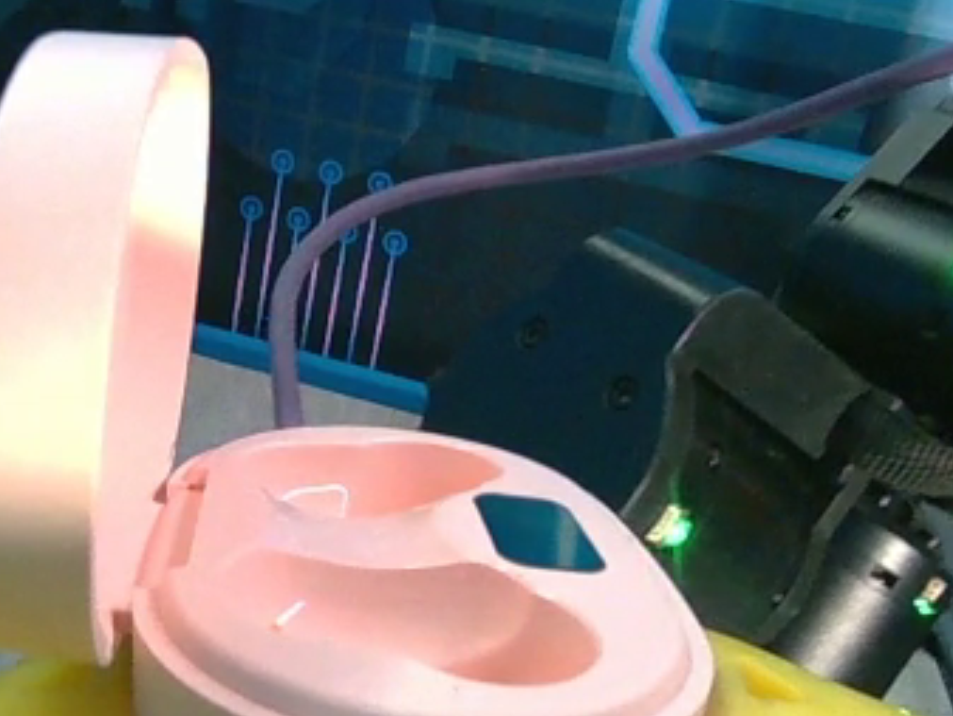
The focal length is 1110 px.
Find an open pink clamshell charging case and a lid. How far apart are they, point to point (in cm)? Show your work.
Open pink clamshell charging case: pixel (402, 669), depth ≈ 6.1 cm
Lid: pixel (66, 355), depth ≈ 6.0 cm
Offset across the image ≈ 2.5 cm
Depth offset = 6.1 − 6.0 = 0.1 cm
Total distance = √(offset across the image² + depth offset²) = √(2.5² + 0.1²) = 2.5 cm
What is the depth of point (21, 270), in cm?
6.1
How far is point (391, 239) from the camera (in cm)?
78.2
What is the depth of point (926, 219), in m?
0.243
